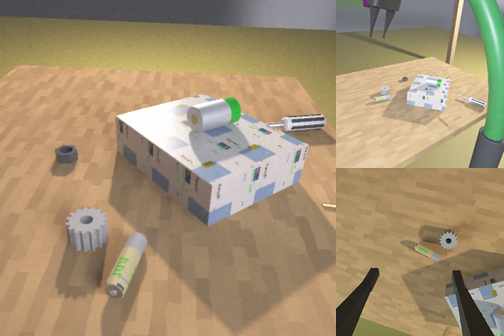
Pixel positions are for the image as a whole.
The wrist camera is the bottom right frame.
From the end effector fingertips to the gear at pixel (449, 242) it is 22.3 centimetres.
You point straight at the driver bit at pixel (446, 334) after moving 6.5 centimetres right and 35.1 centimetres down.
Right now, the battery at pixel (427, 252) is 22.9 centimetres from the gripper tips.
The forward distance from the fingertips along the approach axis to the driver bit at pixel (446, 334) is 17.2 centimetres.
